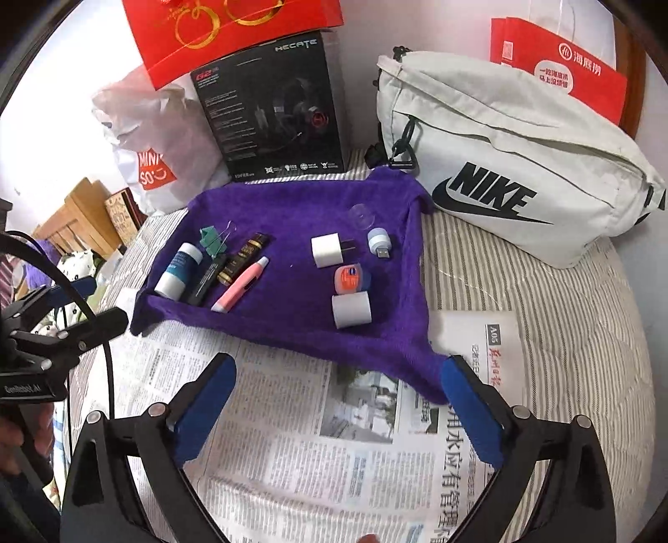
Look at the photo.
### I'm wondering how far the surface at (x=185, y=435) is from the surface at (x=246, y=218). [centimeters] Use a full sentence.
The actual distance between the surface at (x=246, y=218) and the surface at (x=185, y=435) is close to 33.6 centimeters.

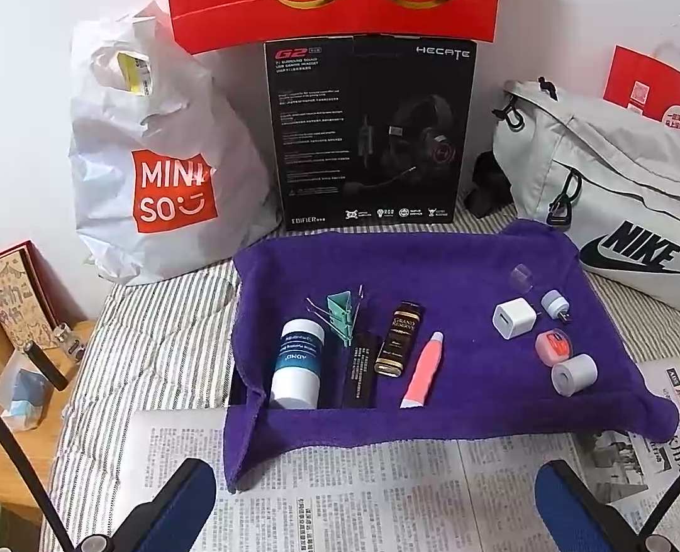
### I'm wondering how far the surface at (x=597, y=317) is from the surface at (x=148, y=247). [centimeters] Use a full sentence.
The actual distance between the surface at (x=148, y=247) and the surface at (x=597, y=317) is close to 46.1 centimeters.

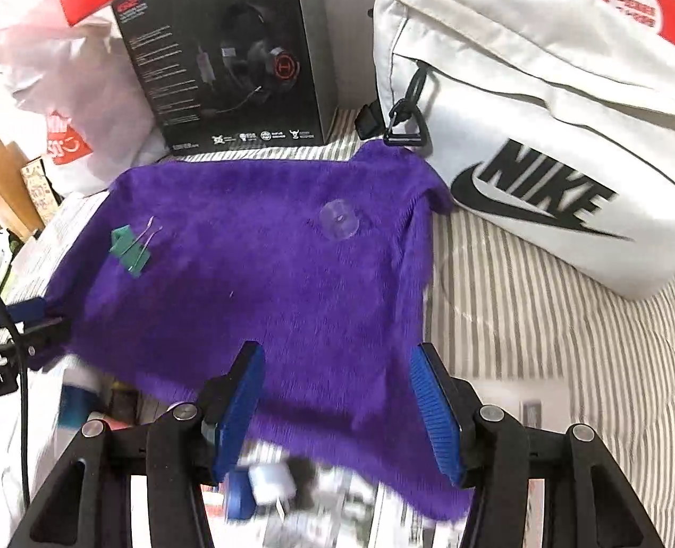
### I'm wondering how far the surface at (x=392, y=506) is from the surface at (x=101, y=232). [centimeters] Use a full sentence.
The actual distance between the surface at (x=101, y=232) and the surface at (x=392, y=506) is close to 36.1 centimeters.

